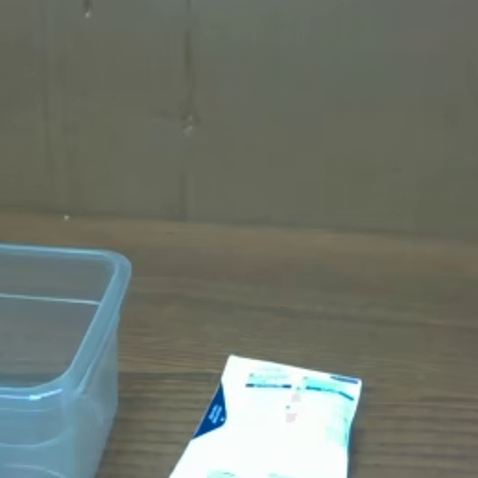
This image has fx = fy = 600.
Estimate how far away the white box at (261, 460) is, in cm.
28.7
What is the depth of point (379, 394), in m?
0.40
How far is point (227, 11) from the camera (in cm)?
57.0
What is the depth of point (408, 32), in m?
0.56
